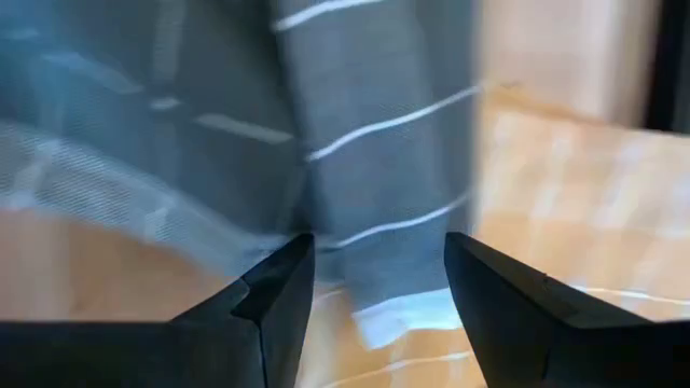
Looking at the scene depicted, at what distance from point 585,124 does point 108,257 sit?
0.192m

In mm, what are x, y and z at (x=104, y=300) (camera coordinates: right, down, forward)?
(-71, 31, 104)

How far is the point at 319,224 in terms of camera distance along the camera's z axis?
0.374ft

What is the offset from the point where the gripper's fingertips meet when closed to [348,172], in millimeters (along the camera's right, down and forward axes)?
(-9, -25, 2)

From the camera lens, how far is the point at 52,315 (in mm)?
99

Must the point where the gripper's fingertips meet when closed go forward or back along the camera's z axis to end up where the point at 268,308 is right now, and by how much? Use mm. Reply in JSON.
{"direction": "back", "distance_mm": 45}

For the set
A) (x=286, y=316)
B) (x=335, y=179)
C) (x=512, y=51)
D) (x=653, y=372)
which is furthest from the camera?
(x=512, y=51)

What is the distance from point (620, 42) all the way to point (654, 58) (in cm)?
2.8

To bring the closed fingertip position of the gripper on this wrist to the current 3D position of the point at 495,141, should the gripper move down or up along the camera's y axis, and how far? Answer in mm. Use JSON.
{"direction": "up", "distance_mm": 40}

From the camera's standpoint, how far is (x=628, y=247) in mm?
165

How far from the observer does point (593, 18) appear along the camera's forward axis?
0.164m

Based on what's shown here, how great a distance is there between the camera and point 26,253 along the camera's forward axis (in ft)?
0.314

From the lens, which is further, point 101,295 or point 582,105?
point 582,105

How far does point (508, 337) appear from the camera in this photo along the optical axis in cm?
7.4

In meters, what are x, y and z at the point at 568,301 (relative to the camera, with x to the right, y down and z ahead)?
(0.042, 0.020, 0.065)

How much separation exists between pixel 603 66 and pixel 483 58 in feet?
0.250

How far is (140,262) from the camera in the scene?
10.6cm

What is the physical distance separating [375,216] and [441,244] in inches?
1.02

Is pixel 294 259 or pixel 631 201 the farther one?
pixel 631 201

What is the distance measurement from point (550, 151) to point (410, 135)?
0.076 metres

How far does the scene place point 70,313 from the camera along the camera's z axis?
0.101 meters

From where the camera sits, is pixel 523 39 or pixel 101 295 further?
pixel 523 39

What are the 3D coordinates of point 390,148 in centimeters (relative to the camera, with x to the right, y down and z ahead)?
(1.5, -1.5, 11.3)

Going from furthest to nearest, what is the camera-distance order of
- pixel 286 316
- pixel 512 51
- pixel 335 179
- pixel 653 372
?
1. pixel 512 51
2. pixel 335 179
3. pixel 286 316
4. pixel 653 372

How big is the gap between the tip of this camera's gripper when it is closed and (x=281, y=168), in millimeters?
40

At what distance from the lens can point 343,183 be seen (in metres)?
0.112

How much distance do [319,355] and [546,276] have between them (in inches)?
3.29
